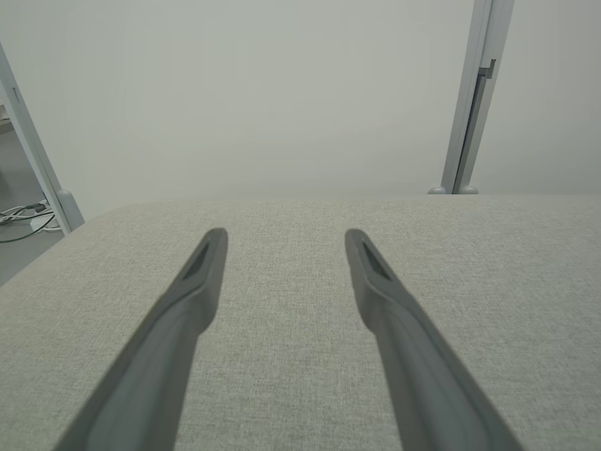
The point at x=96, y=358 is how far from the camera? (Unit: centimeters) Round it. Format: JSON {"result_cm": 22}
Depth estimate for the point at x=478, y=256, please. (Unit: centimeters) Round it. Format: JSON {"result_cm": 28}
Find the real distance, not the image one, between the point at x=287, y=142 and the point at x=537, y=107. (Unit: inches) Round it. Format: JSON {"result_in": 20}
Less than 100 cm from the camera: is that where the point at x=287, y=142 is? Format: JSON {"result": true}
